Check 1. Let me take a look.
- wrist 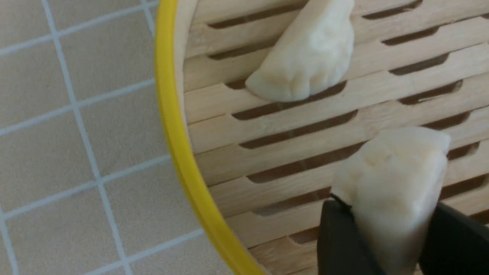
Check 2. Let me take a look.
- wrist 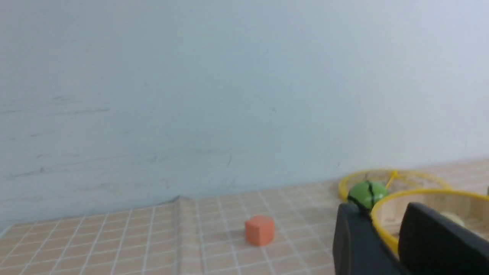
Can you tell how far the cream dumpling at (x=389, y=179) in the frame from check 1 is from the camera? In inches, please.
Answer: 4.2 inches
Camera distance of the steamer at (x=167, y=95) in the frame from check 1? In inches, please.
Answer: 4.6 inches
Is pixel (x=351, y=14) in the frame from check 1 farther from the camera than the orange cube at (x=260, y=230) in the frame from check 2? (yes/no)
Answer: no
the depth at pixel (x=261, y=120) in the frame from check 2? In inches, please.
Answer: 25.4 inches
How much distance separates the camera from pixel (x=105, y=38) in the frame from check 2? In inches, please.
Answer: 21.6 inches
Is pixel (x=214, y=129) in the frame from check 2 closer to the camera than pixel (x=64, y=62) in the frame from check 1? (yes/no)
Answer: no
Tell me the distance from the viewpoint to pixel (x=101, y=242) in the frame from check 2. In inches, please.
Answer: 20.4 inches
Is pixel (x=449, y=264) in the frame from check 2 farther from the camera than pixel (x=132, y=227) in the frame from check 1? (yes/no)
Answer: no
